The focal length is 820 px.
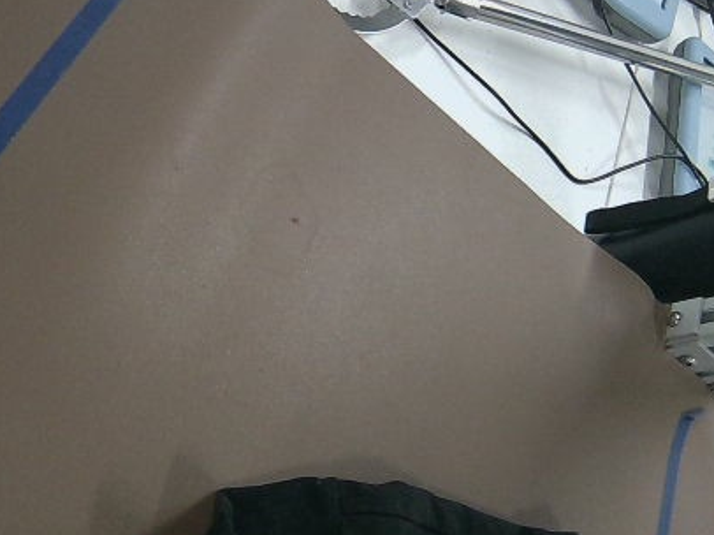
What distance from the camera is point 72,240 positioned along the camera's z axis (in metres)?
0.303

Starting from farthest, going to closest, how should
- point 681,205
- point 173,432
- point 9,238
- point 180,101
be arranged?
point 681,205 → point 180,101 → point 173,432 → point 9,238

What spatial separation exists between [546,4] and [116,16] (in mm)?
491

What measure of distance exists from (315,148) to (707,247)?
0.259 m

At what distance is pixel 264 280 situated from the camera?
1.149 feet

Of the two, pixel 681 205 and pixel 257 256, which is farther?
pixel 681 205

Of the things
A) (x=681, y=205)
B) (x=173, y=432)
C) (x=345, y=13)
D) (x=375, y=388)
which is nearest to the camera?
(x=173, y=432)

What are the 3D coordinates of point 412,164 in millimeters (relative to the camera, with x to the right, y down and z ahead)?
(29, -53, 422)

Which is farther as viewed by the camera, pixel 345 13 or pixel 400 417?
pixel 345 13

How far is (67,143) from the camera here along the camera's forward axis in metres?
0.311

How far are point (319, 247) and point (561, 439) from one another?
0.563 feet

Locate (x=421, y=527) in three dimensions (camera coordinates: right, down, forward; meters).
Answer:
(0.028, 0.113, 0.363)

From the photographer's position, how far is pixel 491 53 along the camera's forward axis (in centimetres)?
66.1

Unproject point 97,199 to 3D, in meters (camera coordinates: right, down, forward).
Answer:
(-0.101, -0.026, 0.313)

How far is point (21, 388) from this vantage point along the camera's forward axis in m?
0.280

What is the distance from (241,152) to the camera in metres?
0.360

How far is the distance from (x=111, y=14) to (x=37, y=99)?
0.177 feet

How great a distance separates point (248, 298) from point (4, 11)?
148 mm

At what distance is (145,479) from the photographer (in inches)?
11.76

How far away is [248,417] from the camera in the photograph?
33.0 centimetres

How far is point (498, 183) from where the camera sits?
1.505 feet

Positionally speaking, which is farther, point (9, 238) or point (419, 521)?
point (419, 521)

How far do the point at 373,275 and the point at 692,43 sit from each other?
574 millimetres
